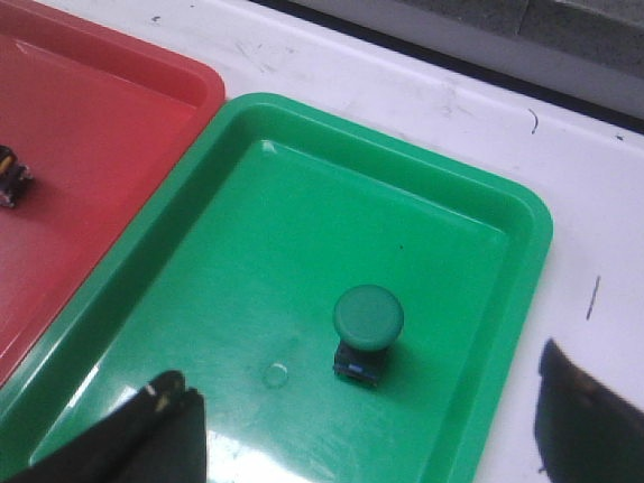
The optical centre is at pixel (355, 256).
Prompt: Identify the green button and give its position relative to the camera as x, y, z in centimeters, using the axes x right, y down, z forward.
Response: (0.6, 3.1, 29.5)

